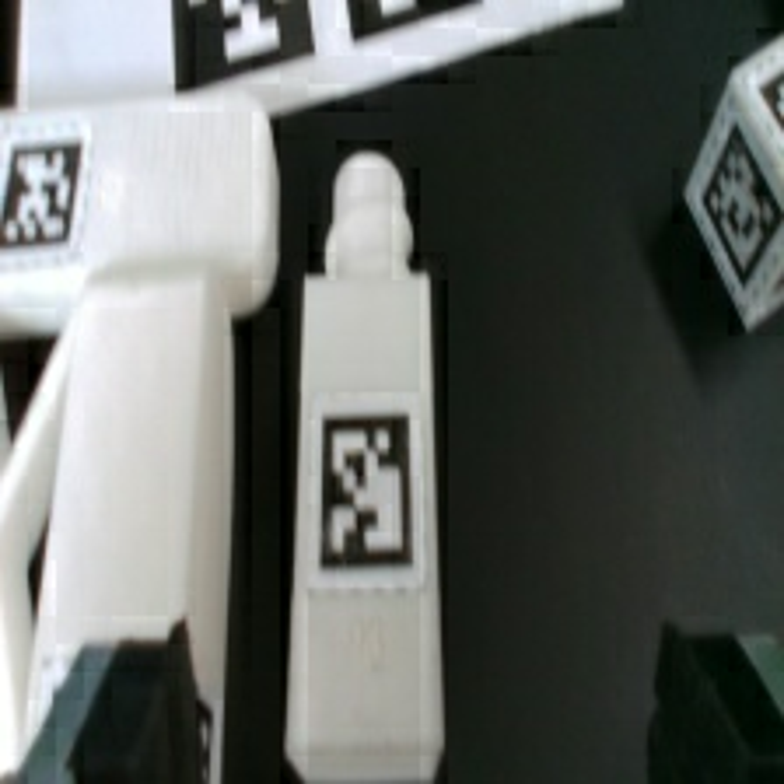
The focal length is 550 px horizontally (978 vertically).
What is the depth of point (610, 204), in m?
0.180
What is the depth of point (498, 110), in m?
0.190
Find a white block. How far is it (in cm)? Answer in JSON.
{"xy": [365, 698], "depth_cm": 11.1}
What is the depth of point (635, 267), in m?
0.174
